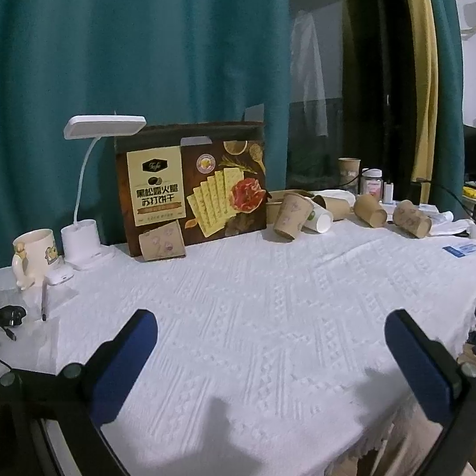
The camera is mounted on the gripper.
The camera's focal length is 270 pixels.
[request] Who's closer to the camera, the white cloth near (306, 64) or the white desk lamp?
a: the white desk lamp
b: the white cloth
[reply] a: the white desk lamp
